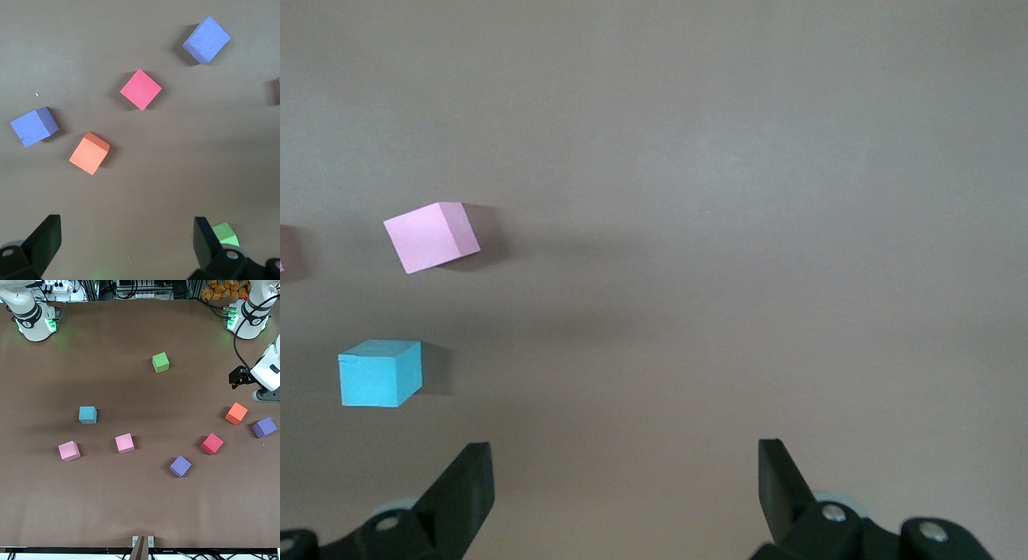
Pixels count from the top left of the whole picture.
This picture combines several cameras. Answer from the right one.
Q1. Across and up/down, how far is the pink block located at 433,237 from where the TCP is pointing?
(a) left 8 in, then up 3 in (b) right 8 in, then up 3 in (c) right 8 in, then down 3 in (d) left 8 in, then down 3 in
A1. (a)

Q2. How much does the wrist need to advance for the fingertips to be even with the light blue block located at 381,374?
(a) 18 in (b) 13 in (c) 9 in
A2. (b)

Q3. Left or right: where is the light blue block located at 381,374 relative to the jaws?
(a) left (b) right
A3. (a)

